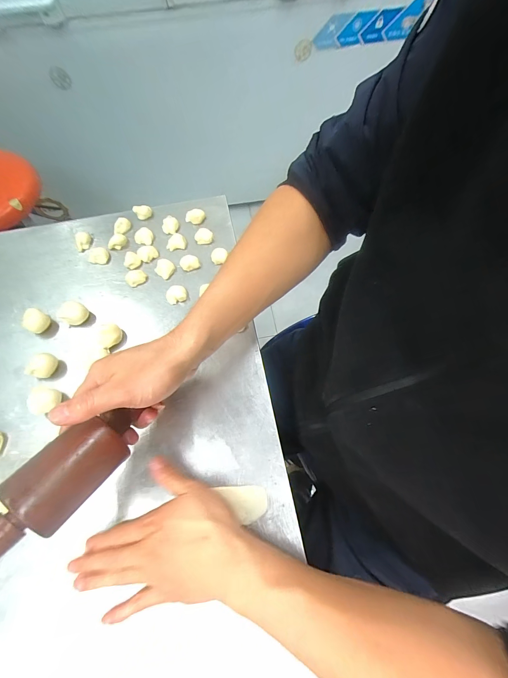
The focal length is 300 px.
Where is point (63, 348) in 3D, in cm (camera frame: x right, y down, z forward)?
(-27.3, 1.3, 42.8)

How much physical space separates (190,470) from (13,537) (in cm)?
16.8

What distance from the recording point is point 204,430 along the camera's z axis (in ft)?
1.231

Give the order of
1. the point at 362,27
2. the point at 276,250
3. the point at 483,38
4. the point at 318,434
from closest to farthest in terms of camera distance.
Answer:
the point at 483,38
the point at 276,250
the point at 318,434
the point at 362,27

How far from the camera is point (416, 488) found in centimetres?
23.7

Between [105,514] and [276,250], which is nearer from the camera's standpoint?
[276,250]

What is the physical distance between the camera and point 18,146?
133.4cm

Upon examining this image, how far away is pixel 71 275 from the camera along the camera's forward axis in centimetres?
47.3

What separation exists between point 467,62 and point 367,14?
1.424m

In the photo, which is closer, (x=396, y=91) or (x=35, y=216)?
(x=396, y=91)

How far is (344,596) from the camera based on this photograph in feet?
0.791

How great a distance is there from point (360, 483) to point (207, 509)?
0.570 ft

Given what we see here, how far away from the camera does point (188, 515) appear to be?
0.973ft

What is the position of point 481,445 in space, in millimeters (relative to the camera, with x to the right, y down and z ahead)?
(155, 73, 203)

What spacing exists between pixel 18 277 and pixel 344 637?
23.49 inches

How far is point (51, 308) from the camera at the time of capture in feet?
1.451

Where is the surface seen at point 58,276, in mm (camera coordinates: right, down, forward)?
(-308, -100, 473)

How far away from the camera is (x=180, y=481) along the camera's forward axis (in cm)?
32.2

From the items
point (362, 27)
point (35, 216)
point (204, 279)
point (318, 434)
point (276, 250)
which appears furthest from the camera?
point (35, 216)

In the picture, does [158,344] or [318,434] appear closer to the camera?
[158,344]

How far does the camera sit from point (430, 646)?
0.205m

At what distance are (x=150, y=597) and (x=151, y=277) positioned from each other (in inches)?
15.56

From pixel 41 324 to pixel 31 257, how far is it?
0.467 ft
